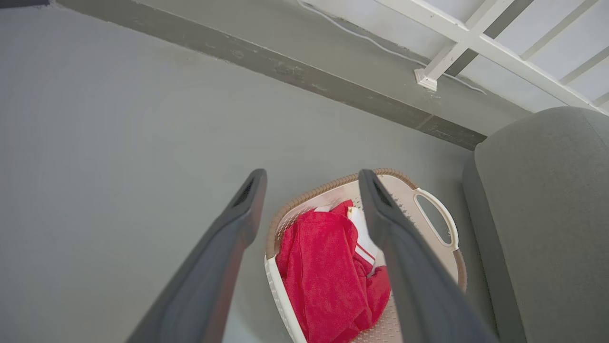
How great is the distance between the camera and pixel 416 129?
711 millimetres

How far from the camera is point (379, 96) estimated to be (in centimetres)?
63.1

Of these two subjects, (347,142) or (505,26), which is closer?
(347,142)

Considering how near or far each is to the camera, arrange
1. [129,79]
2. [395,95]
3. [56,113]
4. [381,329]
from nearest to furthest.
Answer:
1. [381,329]
2. [56,113]
3. [129,79]
4. [395,95]

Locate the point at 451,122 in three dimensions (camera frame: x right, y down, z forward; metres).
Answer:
(0.435, -0.121, 0.678)

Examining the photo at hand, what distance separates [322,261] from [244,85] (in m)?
0.447

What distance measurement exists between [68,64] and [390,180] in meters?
0.669

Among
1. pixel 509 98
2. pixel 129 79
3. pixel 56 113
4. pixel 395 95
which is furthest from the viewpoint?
pixel 509 98

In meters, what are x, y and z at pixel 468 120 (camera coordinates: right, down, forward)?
(0.514, -0.136, 0.715)

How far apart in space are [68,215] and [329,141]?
500mm

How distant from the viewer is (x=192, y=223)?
386 mm

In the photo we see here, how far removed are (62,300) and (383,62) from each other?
865 mm

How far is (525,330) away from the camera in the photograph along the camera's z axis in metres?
0.369

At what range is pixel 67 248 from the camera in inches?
12.30

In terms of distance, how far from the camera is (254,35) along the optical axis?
0.566 m

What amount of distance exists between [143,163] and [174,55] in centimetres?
29.5

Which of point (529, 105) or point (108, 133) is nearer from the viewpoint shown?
point (108, 133)

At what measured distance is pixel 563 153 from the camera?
15.46 inches

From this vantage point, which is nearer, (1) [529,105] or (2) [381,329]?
(2) [381,329]

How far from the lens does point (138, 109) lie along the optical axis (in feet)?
1.481

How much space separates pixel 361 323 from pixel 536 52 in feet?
2.710

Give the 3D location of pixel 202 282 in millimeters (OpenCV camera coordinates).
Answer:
(-27, 32, 61)

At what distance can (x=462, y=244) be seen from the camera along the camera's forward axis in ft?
1.800
